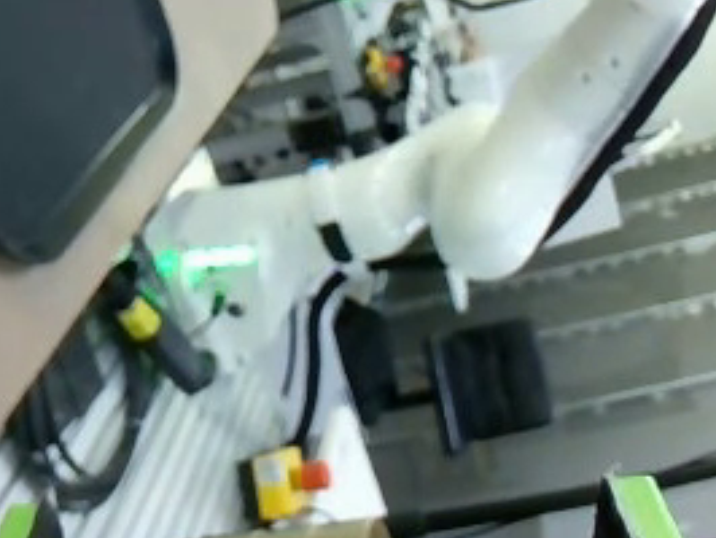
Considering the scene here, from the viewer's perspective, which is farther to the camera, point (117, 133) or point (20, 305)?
point (117, 133)

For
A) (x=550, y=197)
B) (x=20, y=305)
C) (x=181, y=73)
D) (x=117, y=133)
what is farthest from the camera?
(x=550, y=197)

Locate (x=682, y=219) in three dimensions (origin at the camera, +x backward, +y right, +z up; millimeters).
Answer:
(-4995, 1717, 237)

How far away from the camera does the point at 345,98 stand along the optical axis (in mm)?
2733

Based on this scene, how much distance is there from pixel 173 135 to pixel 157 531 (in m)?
0.395

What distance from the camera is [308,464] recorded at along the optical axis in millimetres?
1149

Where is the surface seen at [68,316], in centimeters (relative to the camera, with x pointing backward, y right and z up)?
(-54.7, -16.6, -2.9)

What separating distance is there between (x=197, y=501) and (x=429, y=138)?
452mm

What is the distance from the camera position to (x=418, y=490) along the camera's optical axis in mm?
3833

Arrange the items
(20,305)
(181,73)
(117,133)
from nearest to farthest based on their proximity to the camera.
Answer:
(20,305), (117,133), (181,73)

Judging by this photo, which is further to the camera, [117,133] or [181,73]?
[181,73]

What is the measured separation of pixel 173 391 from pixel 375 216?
278 mm

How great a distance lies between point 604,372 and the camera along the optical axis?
4260 mm

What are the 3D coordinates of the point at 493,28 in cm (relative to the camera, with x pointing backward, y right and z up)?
(-299.9, 43.6, 74.8)

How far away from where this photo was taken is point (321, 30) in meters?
2.598

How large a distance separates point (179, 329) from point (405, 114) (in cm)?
186.3

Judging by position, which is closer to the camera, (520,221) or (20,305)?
(20,305)

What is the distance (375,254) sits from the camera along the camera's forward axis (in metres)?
1.054

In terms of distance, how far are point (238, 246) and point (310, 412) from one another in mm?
330

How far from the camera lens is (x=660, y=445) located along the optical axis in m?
3.907

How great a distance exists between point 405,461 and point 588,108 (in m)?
3.188

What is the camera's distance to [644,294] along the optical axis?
15.135 feet

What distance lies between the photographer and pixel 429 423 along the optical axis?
4056 millimetres
